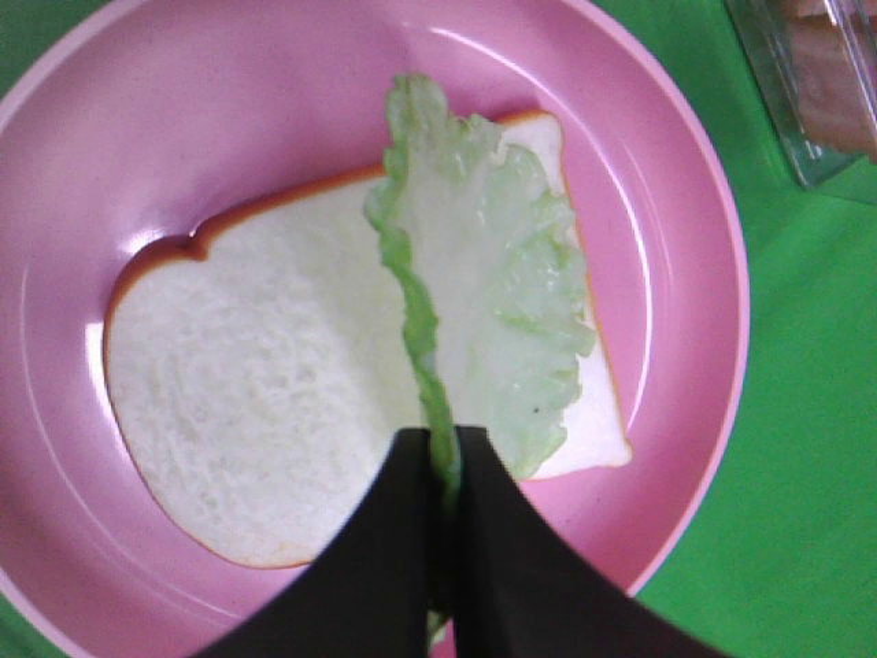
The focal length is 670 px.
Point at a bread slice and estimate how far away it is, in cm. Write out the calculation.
Location: (261, 380)
Endpoints: (233, 213), (292, 564)
Size in pixels = √((292 − 233)² + (564 − 213)²) = 356 px
Actual size ≈ 9.6 cm
Distance from the camera = focal length × actual size ÷ size in pixels = 670 × 9.6 ÷ 356 = 18.1 cm
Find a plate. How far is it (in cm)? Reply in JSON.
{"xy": [171, 113], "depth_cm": 16.7}
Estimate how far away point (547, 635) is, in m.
0.061
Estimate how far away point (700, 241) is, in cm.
19.6
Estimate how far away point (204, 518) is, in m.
0.178
